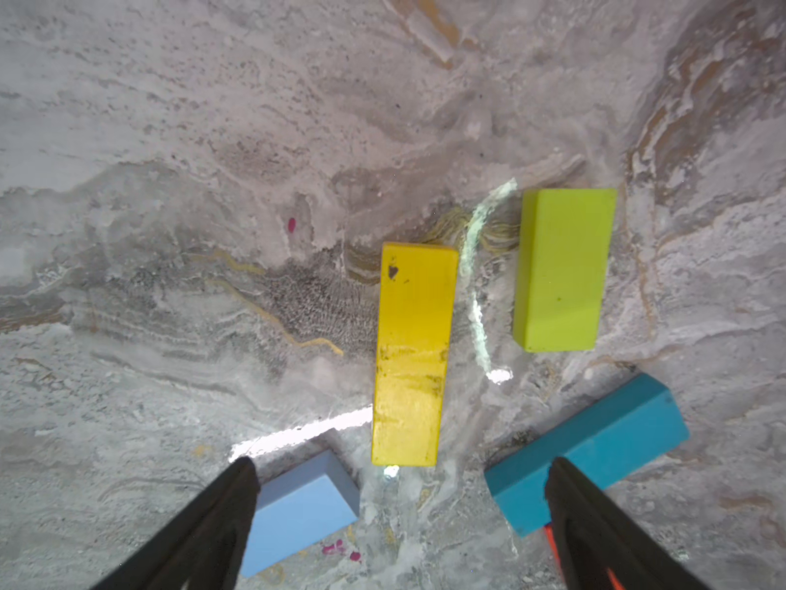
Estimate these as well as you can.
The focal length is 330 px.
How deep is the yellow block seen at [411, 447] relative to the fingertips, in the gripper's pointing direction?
33 millimeters in the pointing direction.
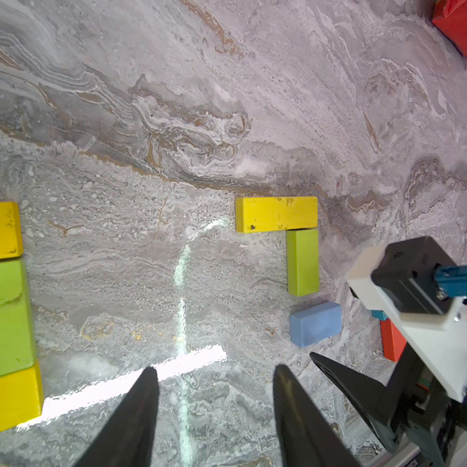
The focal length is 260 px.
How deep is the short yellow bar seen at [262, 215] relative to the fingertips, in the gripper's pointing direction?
150 millimeters in the pointing direction.
